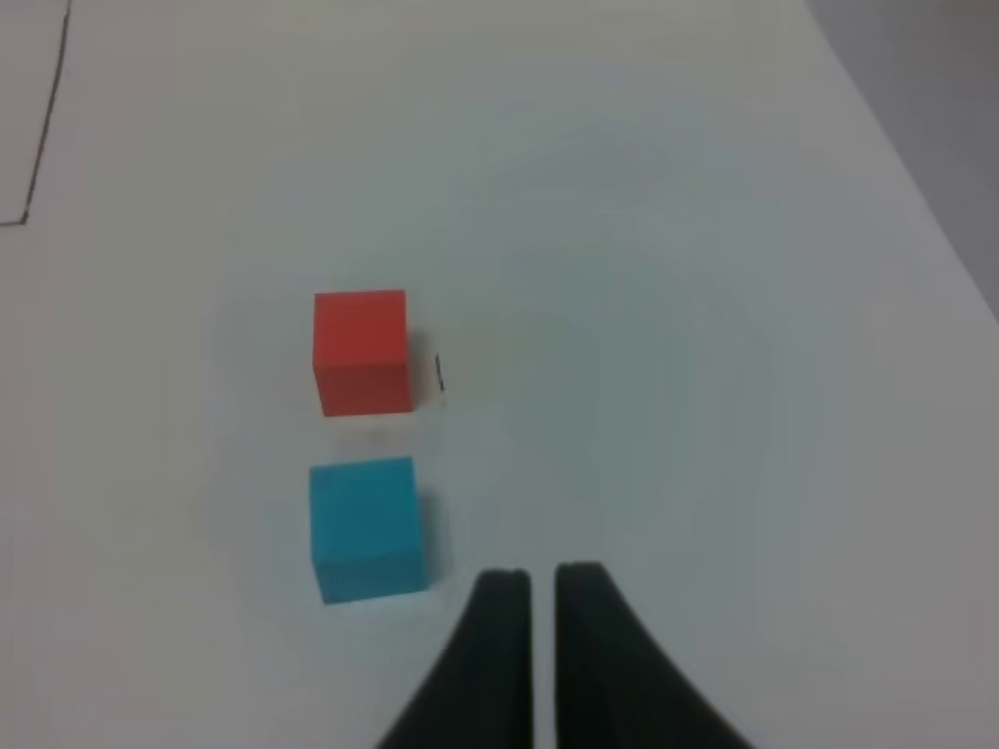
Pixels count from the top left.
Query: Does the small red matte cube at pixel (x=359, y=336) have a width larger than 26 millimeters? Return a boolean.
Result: true
